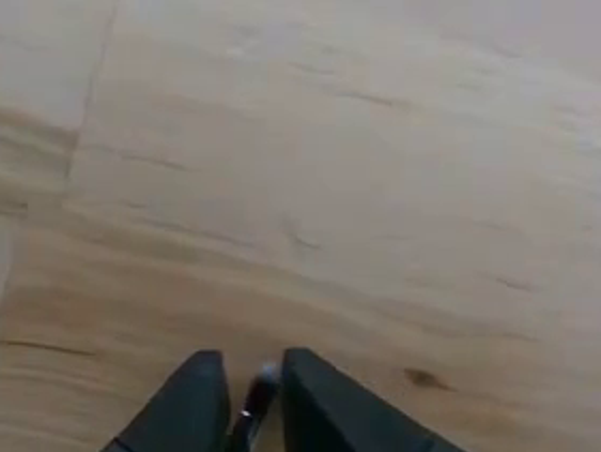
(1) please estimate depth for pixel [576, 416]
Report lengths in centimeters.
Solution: 11.4 centimeters
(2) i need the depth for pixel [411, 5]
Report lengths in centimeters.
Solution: 11.2 centimeters
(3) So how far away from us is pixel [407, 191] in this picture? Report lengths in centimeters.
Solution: 11.1 centimeters
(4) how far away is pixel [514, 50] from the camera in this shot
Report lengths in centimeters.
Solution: 11.5 centimeters
